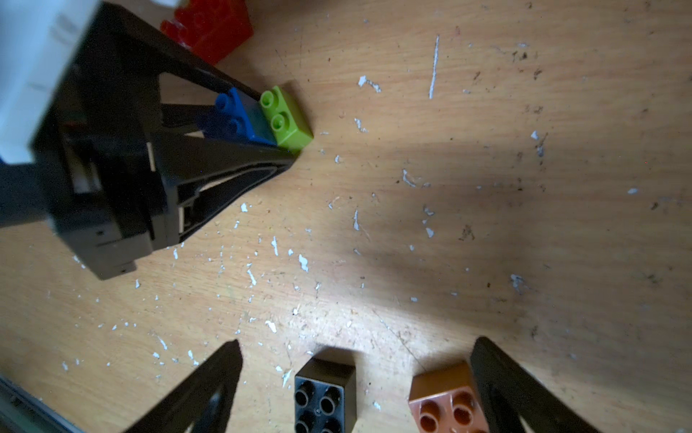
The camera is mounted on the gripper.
Prompt: Which of the green brick at [287, 120] and the orange brick at [445, 401] is closer to the fingertips?
Response: The orange brick.

Prompt: The black brick at [323, 397], relative to the gripper: left side or right side?
Response: Left.

Prompt: By how much should the gripper move forward to bring its tips level with the blue brick at [233, 116] in inches?
Response: 3.4 inches.

Prompt: Based on this wrist cam shot, is the blue brick at [233, 116] left of where the TCP is now?
Response: Yes.

Prompt: Along the line the hand is pointing, how far ahead of the fingertips does the black brick at [323, 397] lie in inches?
Response: 0.5 inches.

Prompt: Which horizontal and vertical shift centers the end effector on the translucent red brick at [213, 26] in inches?
Response: Left 3.7 inches and up 4.8 inches.

